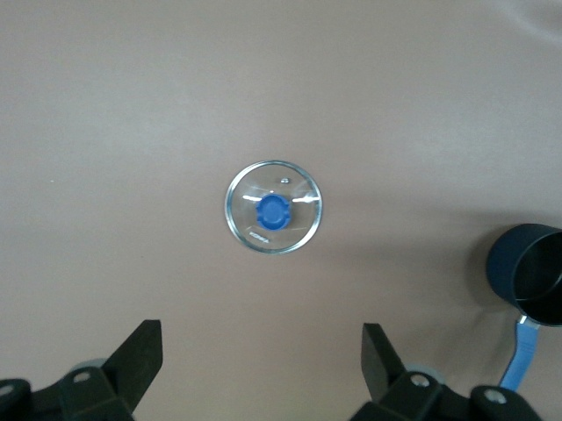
Q: For alignment with the blue knob, how much vertical motion in the tool frame does the gripper need? Use cm.
A: A correction of 3.7cm up.
Q: If the hand keeps moving straight where it points, how far until the fingertips are level with the blue knob? Use cm.
A: About 40.8cm along the axis.
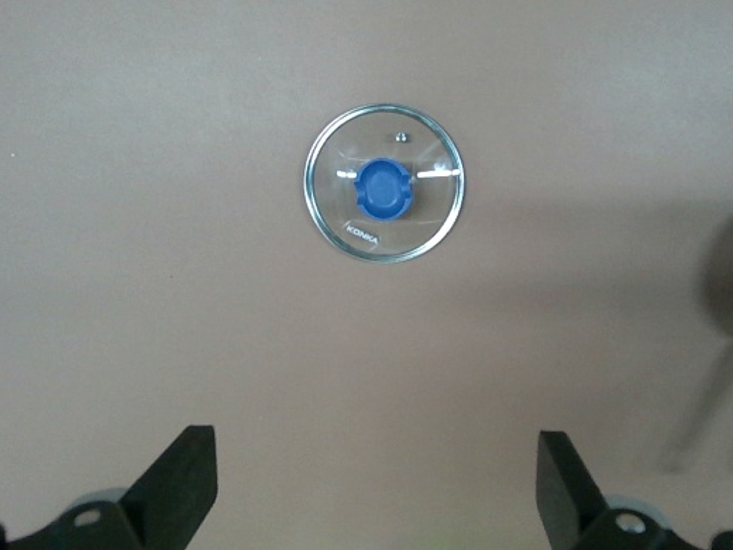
Q: For alignment with the blue knob at pixel 384,179, how much vertical motion in the tool frame does the gripper need? Use cm.
A: A correction of 10.4cm up.
Q: If the hand keeps moving straight where it points, how far until the fingertips are level with the blue knob at pixel 384,179? Use cm.
A: About 39.2cm along the axis.
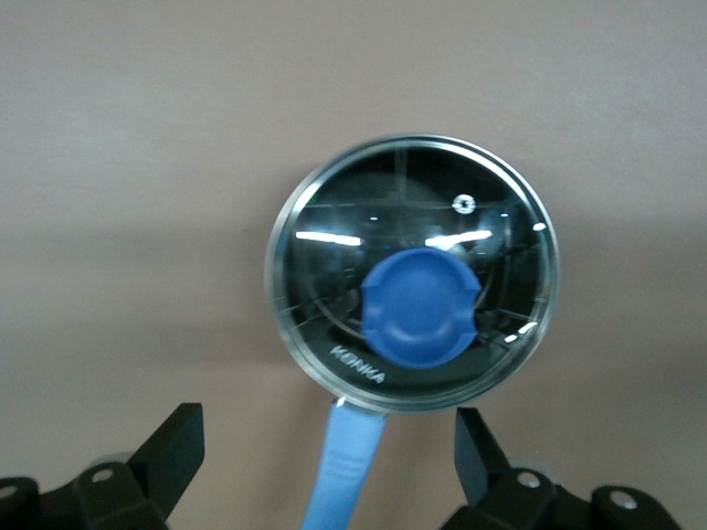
Q: For alignment with the lid at pixel 411,276, how much vertical motion in the tool frame does the gripper need? Use cm.
A: A correction of 5.5cm up.
Q: If the hand keeps moving straight where it points, how far until the fingertips are level with the lid at pixel 411,276? Use cm.
A: About 5.2cm along the axis.
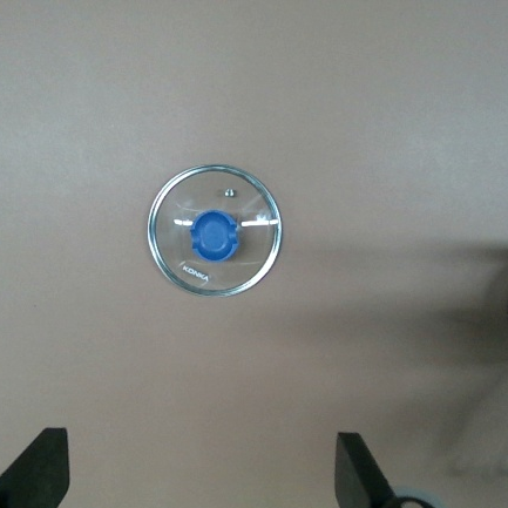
Q: For alignment with the blue knob, how much vertical motion in the tool frame does the gripper need? Use cm.
A: A correction of 9.7cm up.
Q: If the hand keeps moving straight where it points, how far until the fingertips are level with the blue knob? Use cm.
A: About 39.0cm along the axis.
